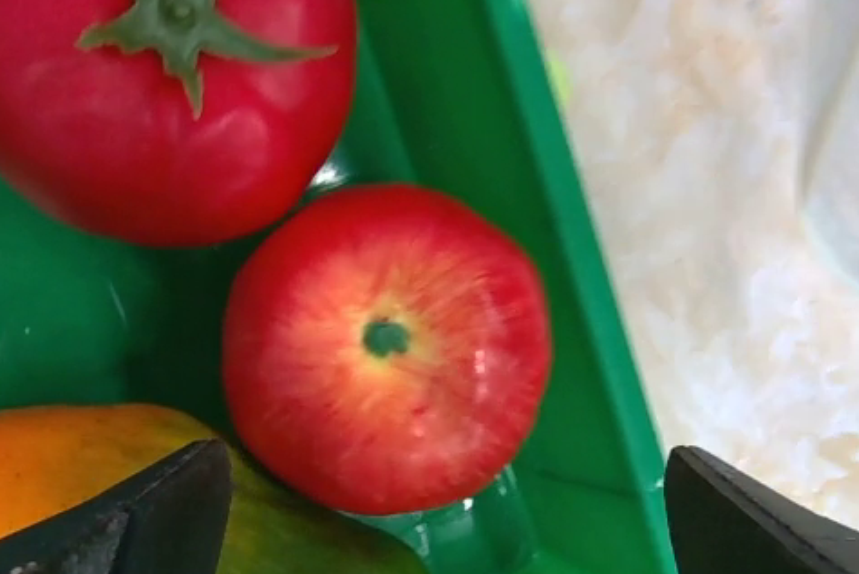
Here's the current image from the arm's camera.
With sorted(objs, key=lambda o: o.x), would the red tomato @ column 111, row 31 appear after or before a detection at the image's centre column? Before.
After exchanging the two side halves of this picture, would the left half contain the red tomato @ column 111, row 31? No.
